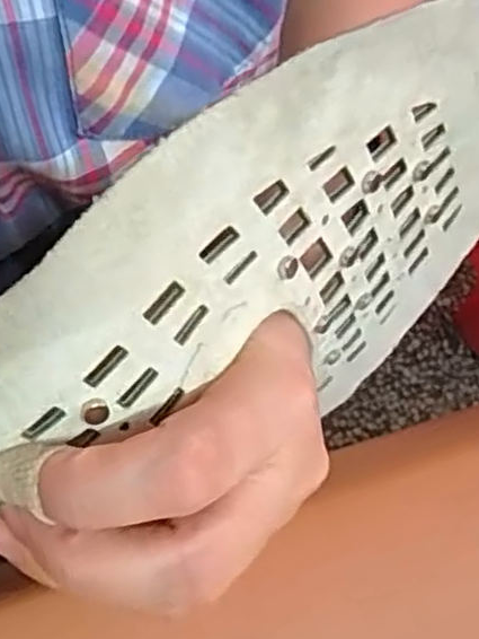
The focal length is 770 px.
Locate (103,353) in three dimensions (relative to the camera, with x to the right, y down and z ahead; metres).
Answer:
(-0.030, 0.007, 0.164)

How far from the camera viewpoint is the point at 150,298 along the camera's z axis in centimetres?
16.8

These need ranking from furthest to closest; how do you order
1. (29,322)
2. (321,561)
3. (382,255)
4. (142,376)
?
(321,561) > (382,255) > (142,376) > (29,322)

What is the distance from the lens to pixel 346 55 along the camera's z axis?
0.593 feet

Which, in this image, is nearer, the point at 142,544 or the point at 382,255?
the point at 142,544

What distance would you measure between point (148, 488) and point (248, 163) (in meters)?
0.08

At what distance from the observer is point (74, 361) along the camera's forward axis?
0.16m

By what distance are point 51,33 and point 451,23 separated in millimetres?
102

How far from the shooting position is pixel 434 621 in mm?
259

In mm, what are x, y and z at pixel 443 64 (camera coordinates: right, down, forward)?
(54, -68, 210)

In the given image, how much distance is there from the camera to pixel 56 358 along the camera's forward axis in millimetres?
158

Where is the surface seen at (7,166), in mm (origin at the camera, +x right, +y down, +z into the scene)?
(-66, -43, 213)

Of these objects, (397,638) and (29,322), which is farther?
(397,638)

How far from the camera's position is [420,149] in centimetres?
22.1

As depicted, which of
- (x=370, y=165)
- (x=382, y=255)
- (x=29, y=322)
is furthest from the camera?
(x=382, y=255)

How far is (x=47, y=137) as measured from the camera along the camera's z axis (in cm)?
21.2

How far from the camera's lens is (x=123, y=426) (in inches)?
6.89

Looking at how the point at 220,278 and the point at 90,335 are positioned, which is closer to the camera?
the point at 90,335

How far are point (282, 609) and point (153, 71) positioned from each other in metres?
0.18

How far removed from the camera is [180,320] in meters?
0.17

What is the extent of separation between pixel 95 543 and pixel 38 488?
0.02 m

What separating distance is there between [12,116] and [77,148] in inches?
0.98

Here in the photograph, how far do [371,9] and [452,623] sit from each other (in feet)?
0.79
